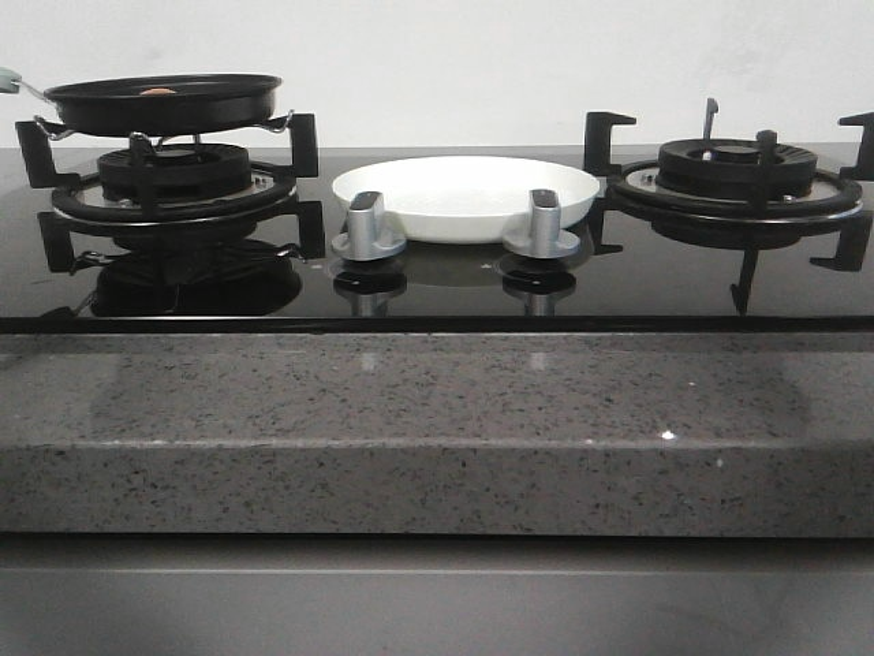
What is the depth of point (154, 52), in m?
0.76
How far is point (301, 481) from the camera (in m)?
0.24
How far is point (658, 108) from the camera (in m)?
0.77
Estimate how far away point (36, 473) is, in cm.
23.9
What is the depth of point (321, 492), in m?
0.24
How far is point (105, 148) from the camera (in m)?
0.80
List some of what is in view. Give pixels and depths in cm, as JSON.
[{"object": "black glass cooktop", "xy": [314, 265], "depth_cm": 84.2}, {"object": "left black pan support", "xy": [273, 204], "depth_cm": 49.3}]
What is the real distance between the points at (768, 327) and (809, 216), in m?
0.18
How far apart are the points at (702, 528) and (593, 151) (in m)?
0.36
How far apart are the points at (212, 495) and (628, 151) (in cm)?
67.4
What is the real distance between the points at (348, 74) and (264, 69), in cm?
9.7
